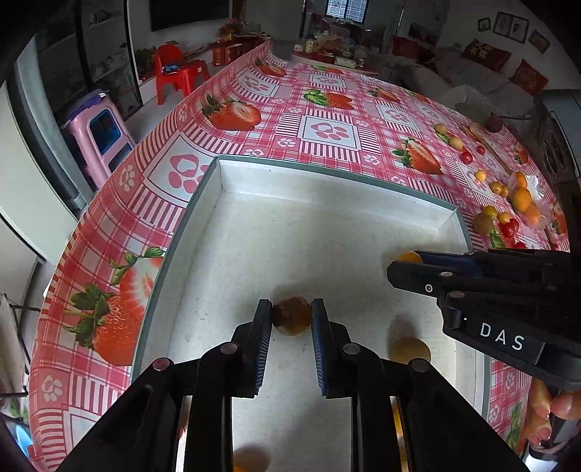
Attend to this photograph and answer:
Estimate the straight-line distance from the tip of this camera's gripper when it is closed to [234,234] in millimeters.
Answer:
67

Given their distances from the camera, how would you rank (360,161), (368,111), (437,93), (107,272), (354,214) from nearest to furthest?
(107,272)
(354,214)
(360,161)
(368,111)
(437,93)

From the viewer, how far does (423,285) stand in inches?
4.52

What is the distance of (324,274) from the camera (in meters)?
0.148

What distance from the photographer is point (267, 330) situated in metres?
0.104

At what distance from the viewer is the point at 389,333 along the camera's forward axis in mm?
130

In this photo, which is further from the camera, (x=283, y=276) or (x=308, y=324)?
(x=283, y=276)

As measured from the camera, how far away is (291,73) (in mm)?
376

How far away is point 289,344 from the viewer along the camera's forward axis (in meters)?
0.122

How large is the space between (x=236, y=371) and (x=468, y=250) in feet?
0.578

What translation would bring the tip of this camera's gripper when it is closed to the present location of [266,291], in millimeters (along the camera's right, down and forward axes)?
(-16, -8, 7)

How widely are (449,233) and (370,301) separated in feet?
0.326

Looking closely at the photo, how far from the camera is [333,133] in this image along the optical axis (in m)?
0.250

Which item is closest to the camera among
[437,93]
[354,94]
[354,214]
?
[354,214]

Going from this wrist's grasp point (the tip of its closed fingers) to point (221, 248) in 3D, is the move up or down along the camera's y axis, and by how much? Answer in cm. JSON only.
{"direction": "up", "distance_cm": 3.5}

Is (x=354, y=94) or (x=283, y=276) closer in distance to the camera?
(x=283, y=276)

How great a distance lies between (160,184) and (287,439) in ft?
0.658

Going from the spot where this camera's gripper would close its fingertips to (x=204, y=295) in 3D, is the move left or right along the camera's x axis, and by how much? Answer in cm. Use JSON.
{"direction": "left", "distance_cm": 5.5}

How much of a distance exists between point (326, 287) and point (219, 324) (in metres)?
0.072

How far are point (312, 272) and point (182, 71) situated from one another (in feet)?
6.108

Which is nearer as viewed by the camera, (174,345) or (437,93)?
(174,345)

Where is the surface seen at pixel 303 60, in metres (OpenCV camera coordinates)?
(0.080, -1.386, 1.221)

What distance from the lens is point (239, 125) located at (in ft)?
0.770

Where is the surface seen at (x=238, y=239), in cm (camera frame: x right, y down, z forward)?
(-3.9, -0.6, 15.5)

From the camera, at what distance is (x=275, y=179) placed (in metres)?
0.165

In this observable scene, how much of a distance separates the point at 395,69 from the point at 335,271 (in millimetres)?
3553

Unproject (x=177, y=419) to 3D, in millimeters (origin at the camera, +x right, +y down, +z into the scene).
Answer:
(-37, 54, 49)
